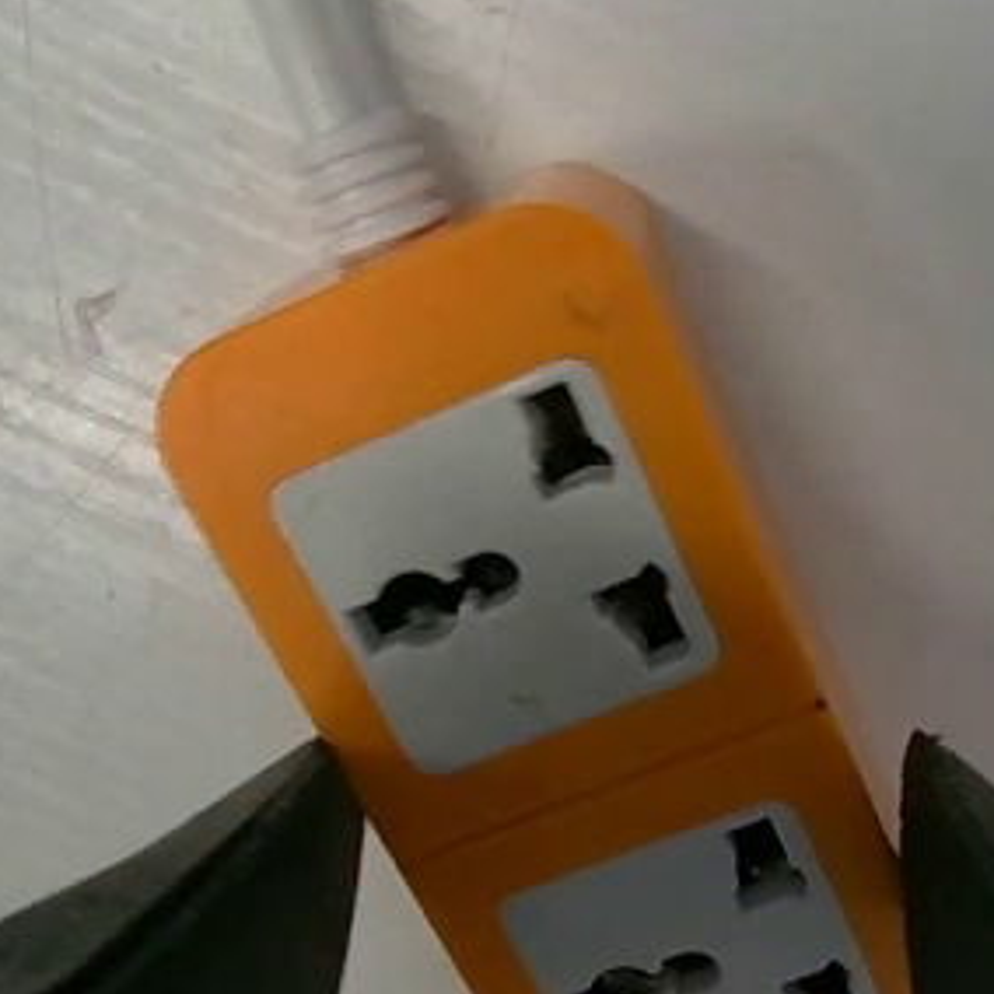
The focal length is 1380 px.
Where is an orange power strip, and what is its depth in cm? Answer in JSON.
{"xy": [456, 474], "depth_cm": 12.2}
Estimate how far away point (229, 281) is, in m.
0.15
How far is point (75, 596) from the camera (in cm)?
16.2
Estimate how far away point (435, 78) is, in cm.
14.1
